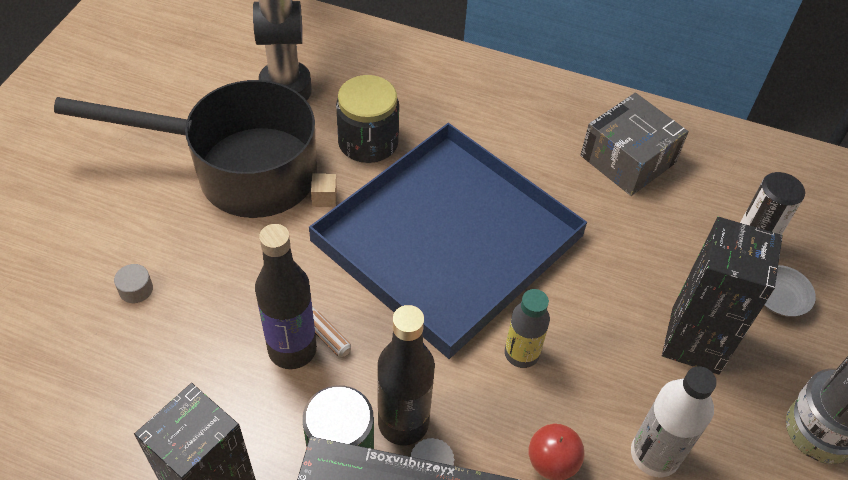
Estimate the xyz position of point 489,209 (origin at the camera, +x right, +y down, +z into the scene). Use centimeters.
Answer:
(9.0, -4.2, 123.7)

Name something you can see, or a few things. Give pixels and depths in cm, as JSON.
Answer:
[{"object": "block", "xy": [324, 190], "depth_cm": 120.8}, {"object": "screwdriver", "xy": [330, 335], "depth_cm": 109.0}]

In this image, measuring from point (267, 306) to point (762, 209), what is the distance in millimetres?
621

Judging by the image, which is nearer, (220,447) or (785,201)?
(220,447)

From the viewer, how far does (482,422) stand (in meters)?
1.052

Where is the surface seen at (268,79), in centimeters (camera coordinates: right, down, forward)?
(-23.0, -23.7, 132.5)

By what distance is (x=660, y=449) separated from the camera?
96.8cm

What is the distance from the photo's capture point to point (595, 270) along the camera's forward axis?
3.894 feet

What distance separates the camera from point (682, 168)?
130.0 centimetres

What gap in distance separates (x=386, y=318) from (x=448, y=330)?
80mm

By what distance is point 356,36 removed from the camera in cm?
144.0

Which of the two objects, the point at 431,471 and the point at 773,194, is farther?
the point at 773,194

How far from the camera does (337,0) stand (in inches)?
109.85

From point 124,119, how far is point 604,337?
26.78 inches

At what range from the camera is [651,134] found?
1.243 m

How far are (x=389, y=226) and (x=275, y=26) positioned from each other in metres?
0.315

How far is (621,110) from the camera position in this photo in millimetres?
1268

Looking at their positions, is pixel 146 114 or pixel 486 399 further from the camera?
pixel 146 114
